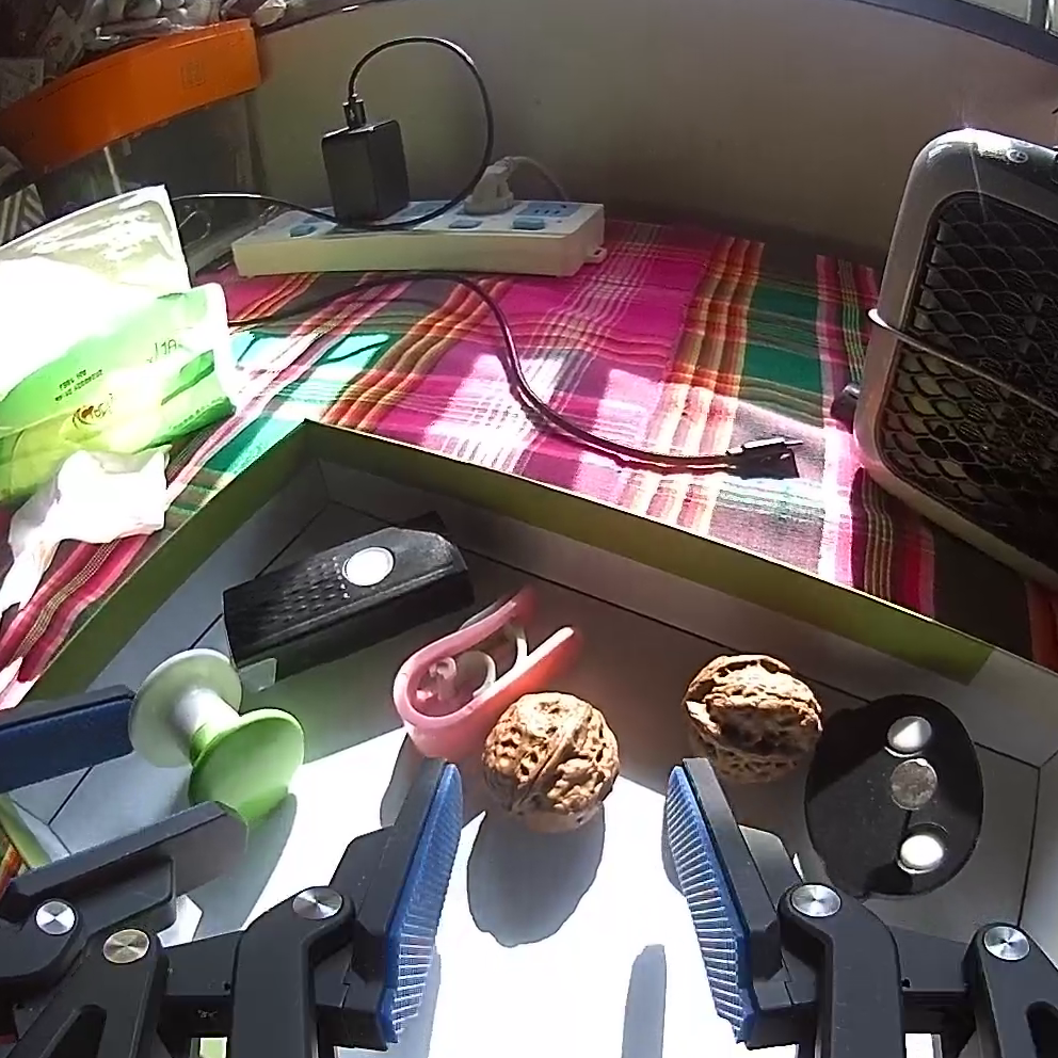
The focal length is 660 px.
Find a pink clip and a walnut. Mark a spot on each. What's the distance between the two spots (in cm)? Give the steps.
Pink clip: at (447, 693), depth ≈ 14.8 cm
Walnut: at (548, 755), depth ≈ 12.8 cm
Gap in the image plane ≈ 2.5 cm
Depth gap = 14.8 - 12.8 = 2.0 cm
Distance = √(gap in the image plane² + depth gap²) = √(2.5² + 2.0²) = 3.2 cm
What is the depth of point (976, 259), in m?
0.133
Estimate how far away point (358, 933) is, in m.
0.073
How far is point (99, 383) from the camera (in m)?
0.228
